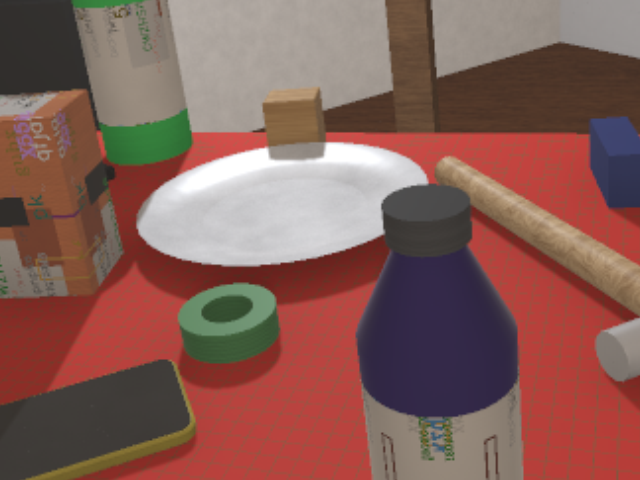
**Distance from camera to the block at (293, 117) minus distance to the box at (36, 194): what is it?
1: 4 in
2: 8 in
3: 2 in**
2: 8 in

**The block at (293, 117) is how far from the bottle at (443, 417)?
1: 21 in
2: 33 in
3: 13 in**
1: 21 in

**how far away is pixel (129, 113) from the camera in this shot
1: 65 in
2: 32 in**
2: 32 in

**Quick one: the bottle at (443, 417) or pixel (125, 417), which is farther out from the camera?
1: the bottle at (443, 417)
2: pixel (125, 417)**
2: pixel (125, 417)

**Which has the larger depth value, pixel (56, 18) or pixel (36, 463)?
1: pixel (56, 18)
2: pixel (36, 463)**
1: pixel (56, 18)

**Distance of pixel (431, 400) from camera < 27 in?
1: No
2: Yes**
2: Yes

